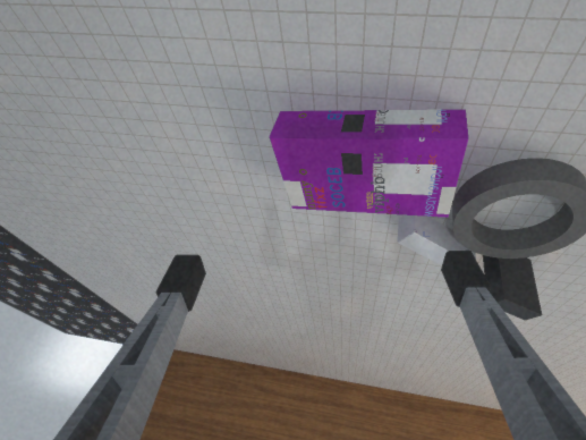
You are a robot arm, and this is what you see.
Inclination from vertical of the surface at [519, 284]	0 deg
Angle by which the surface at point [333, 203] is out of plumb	90 deg
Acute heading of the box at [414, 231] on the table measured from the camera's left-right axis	25 deg
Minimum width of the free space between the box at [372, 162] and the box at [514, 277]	0.097 meters
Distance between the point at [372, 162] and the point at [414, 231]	0.094 meters
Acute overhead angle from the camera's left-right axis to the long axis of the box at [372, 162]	12 deg
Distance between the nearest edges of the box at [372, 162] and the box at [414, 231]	0.028 meters
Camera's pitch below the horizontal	36 deg
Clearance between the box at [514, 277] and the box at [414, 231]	0.016 meters
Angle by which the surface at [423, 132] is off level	89 deg
